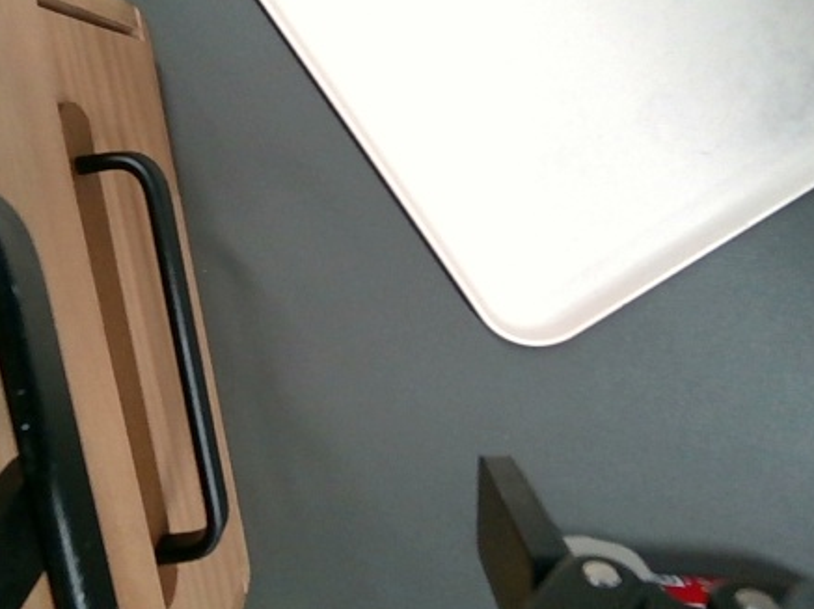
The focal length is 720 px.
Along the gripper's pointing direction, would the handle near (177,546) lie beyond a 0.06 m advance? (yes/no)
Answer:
yes
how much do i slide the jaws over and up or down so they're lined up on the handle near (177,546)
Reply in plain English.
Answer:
0.043 m left and 0.098 m down in the end effector's frame.
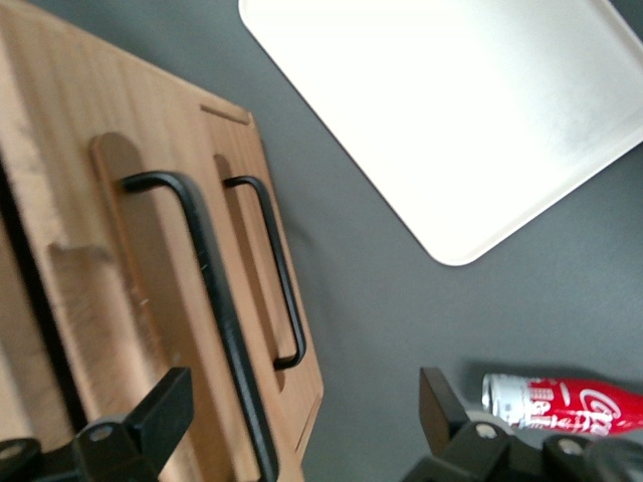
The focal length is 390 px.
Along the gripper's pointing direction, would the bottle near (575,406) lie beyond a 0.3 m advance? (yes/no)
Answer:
no
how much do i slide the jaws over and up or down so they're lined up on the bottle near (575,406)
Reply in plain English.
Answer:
0.257 m right and 0.140 m down in the end effector's frame.
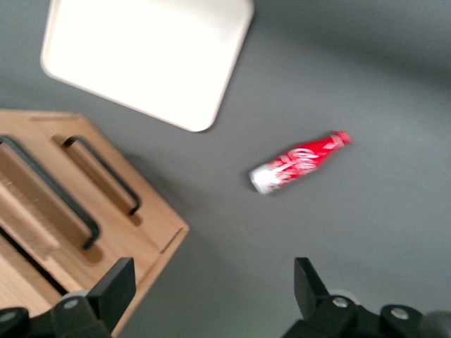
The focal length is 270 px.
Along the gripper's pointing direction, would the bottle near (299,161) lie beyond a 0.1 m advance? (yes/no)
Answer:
yes
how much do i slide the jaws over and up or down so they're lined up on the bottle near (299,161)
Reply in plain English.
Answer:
0.138 m right and 0.023 m up in the end effector's frame.
